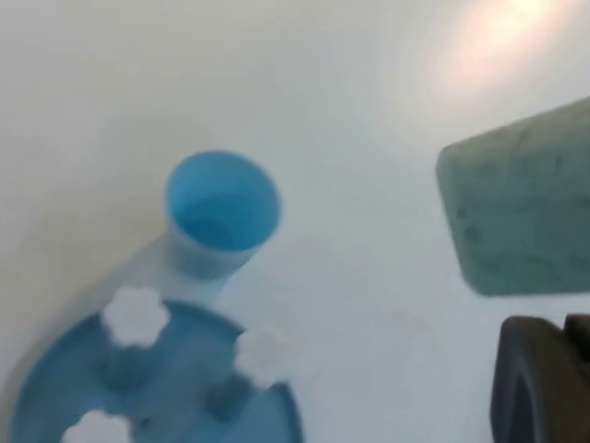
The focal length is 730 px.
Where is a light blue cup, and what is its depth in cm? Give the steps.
Pixel: (222, 196)
Edges: (223, 151), (223, 275)
Size in the image = 275 - 151 = 124 px
Physical size ≈ 9.1 cm
Depth = focal length × physical size / size in the image = 730 × 9.1 / 124 = 53.6 cm
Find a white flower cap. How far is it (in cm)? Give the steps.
Pixel: (97, 442)
Edges: (61, 438), (130, 438)
Size in the image = 130 - 61 = 69 px
Physical size ≈ 3.2 cm
Depth = focal length × physical size / size in the image = 730 × 3.2 / 69 = 33.9 cm
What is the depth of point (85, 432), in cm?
35.3
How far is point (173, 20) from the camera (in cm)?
67.7
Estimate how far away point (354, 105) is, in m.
0.679
